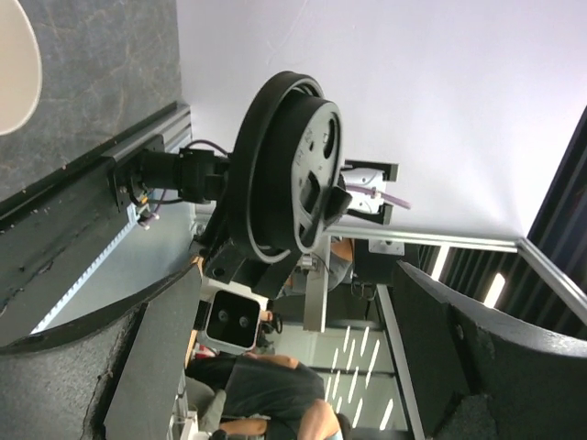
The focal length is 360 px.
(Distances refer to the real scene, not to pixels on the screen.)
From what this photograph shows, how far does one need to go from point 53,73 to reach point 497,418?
0.472 m

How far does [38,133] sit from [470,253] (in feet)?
11.781

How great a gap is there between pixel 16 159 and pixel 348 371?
16.127 ft

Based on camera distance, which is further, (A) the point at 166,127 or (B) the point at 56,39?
(A) the point at 166,127

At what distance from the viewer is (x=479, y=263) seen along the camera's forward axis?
325.7cm

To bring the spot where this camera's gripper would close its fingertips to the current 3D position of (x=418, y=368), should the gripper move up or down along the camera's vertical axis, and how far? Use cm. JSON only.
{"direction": "down", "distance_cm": 2.8}

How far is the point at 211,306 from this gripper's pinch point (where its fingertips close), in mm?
156

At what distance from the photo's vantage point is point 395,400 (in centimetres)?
444.9

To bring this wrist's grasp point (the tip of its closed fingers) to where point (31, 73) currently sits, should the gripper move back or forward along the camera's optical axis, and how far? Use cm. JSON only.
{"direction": "forward", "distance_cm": 8.0}

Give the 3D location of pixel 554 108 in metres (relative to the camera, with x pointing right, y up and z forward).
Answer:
(0.587, 0.259, 0.817)

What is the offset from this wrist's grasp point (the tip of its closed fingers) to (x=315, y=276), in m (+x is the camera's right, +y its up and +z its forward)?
(0.057, -0.175, 1.118)

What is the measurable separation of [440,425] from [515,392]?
0.137 ft

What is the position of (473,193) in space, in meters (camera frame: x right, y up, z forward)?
(0.454, 0.071, 0.930)

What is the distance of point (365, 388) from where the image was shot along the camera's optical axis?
4576 mm

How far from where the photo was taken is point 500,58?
0.772 m

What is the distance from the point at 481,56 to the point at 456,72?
5.8cm

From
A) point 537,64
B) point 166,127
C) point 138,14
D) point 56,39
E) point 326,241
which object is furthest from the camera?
point 326,241

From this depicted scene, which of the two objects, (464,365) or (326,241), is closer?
(464,365)

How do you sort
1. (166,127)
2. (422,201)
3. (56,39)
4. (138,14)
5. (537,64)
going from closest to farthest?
(56,39) → (138,14) → (166,127) → (537,64) → (422,201)

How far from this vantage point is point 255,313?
29.3 centimetres

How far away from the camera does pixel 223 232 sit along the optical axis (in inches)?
9.86

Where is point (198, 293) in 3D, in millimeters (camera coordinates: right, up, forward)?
(-41, -29, 146)

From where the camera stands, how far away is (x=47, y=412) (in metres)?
0.061

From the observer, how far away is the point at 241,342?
0.280 m

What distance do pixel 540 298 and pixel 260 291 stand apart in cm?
283.1

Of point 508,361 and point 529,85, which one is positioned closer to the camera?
point 508,361

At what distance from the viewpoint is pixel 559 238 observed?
206.7 cm
